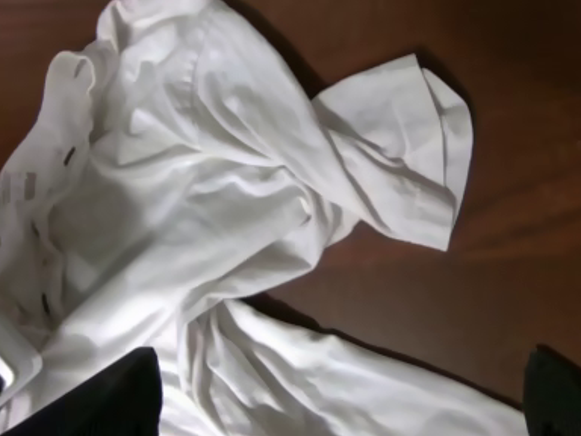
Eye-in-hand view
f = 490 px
Query: Which sits closer to the camera, the point at [404, 59] or the point at [62, 103], in this frame?
A: the point at [404, 59]
B: the point at [62, 103]
Result: A
Query: In this picture, how far from the camera is the point at [282, 351]?
A: 0.310 m
B: 0.167 m
Result: A
Query: Camera-to-point at [260, 400] range?
A: 0.108 m
B: 0.312 m
C: 0.530 m
D: 0.184 m
Result: B
Query: What depth would a depth sensor at the camera report for the point at [329, 229]?
A: 0.142 m
B: 0.304 m
Result: B
Query: Please determine how far apart the point at [404, 59] and the point at [282, 351] are.
A: 0.041 m
B: 0.089 m
C: 0.195 m
Result: C
Query: How far from the camera would you say the point at [377, 323] is?
A: 0.293 m
B: 0.424 m
Result: A
Query: So how far away from us is the point at [239, 250] in this picture?
A: 0.321 m
B: 0.162 m
C: 0.082 m
D: 0.041 m
Result: A
